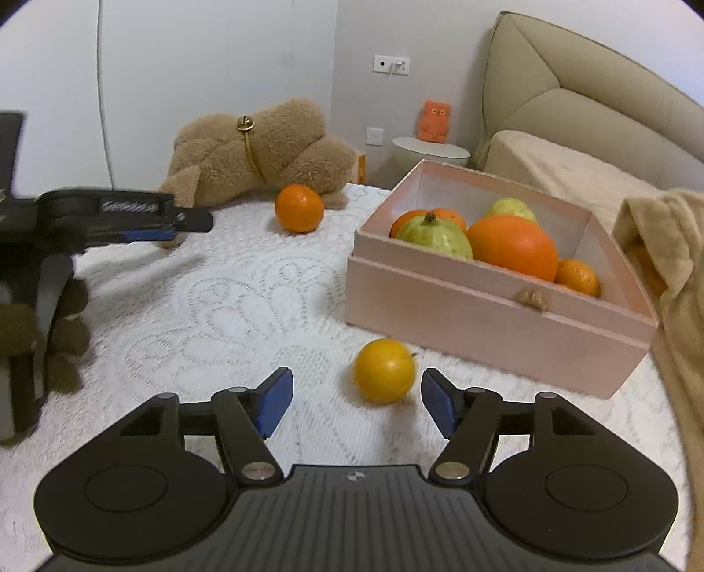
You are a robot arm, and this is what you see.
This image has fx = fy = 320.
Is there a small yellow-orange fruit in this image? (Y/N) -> Y
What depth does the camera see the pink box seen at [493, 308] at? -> 167 millimeters
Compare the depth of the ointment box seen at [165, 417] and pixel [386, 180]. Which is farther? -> not in the image
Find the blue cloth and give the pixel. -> can't see any blue cloth
